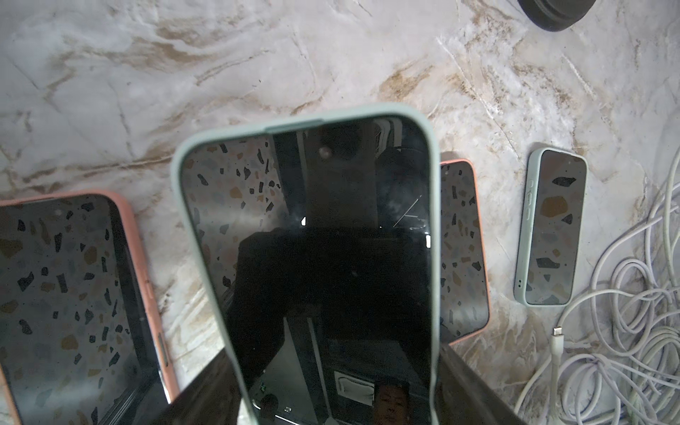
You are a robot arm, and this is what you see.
Measure the straight-line distance from the spot at column 270, row 409 to the spot at column 607, row 324. In inches, please. Answer in JSON.
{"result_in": 16.0}
Measure how far the spot at column 611, row 79 and the spot at column 412, row 387 are from each other. In inches, please. Answer in JSON.
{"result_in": 15.9}
What's the z-distance of the spot at column 453, row 236 from the camera? In inches, please. Answer in JSON.
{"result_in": 8.1}
Is the spot at column 611, row 79 nearer the camera than the spot at column 270, row 409 is? Answer in JSON.
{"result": false}
what is distance of the spot at column 146, row 221 to the camera
In inches, please. Answer in JSON.
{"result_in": 5.9}
What's the distance from my viewpoint to the spot at column 570, row 130? In inches, please. Answer in JSON.
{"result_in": 10.1}
Could you tell me how far apart the spot at column 453, row 236 and the spot at column 146, row 221 really are? In inches, please. Answer in JSON.
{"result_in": 9.0}
Which object has the greater depth, the spot at column 607, row 324 or the spot at column 412, row 387? Answer in JSON.
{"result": "spot at column 607, row 324"}
